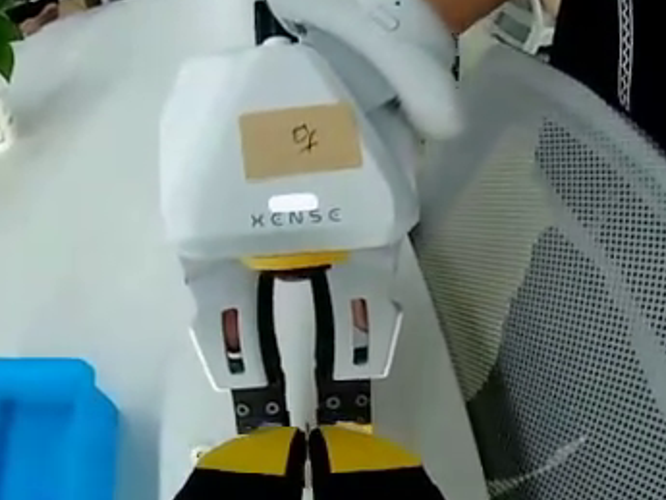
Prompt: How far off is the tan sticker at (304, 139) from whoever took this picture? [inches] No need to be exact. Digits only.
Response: 3

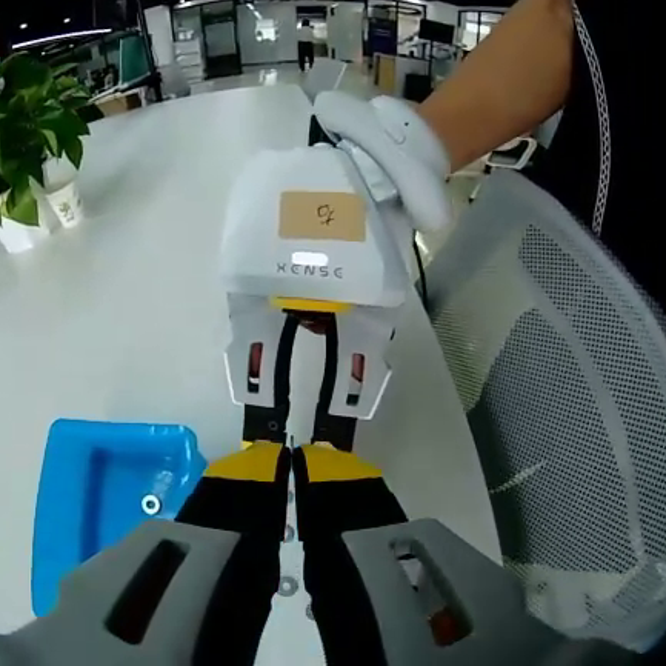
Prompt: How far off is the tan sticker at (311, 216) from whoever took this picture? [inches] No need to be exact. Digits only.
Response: 4

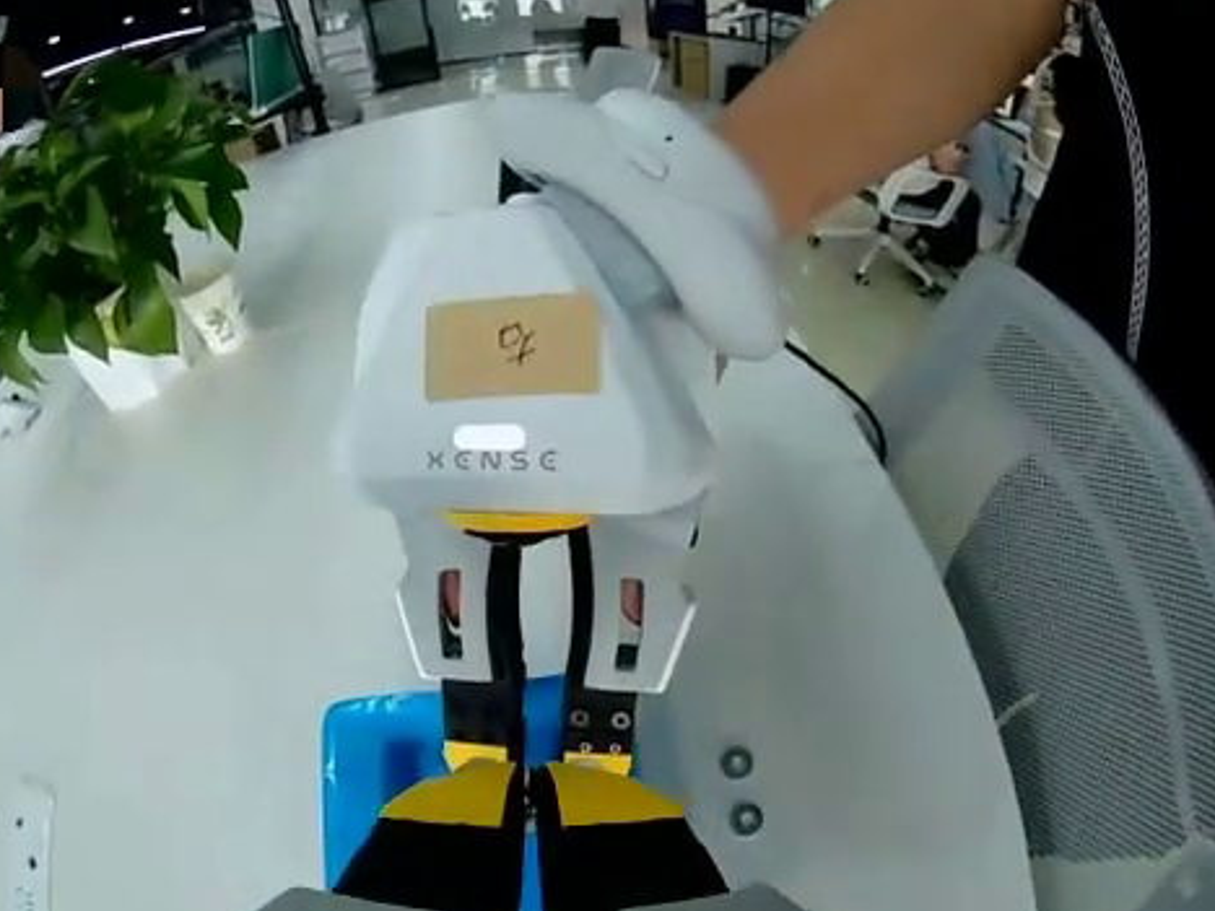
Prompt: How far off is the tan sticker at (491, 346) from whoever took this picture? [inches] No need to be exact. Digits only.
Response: 3

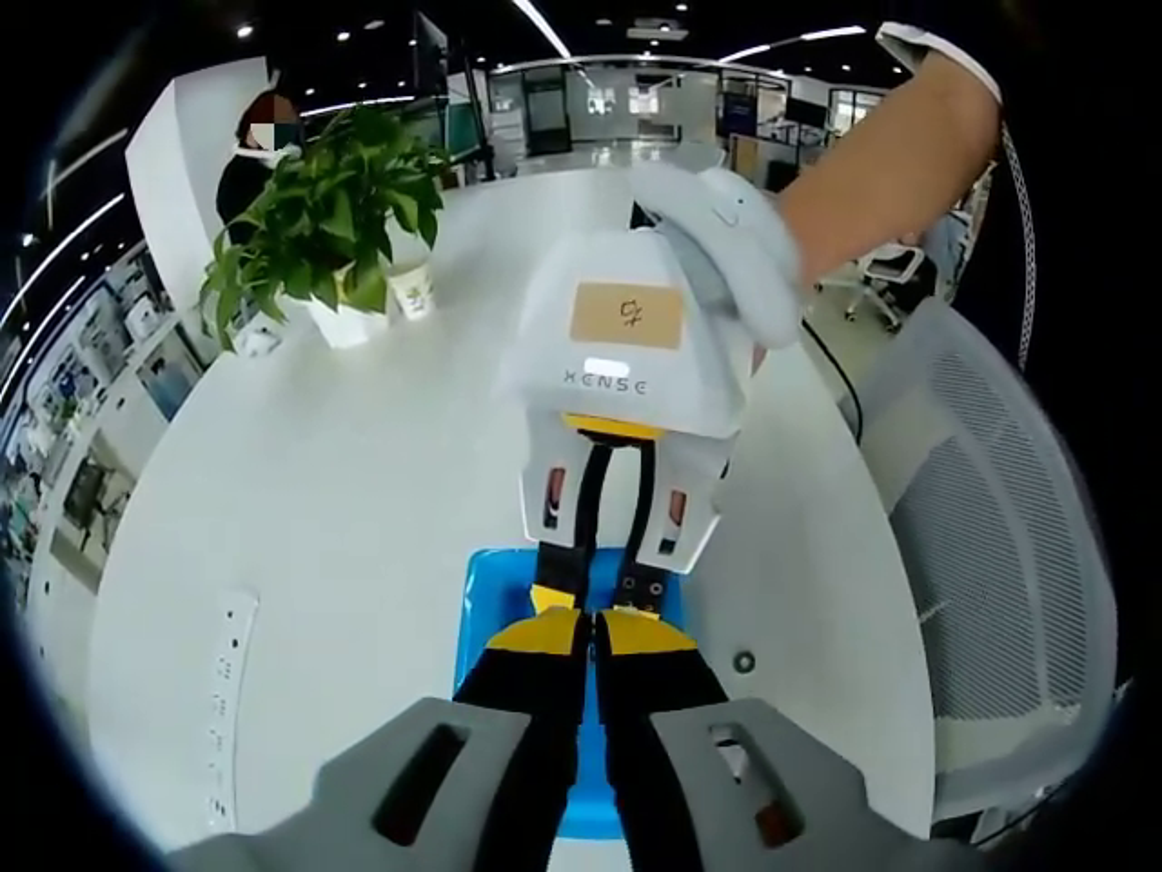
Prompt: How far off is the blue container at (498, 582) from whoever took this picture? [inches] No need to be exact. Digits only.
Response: 9

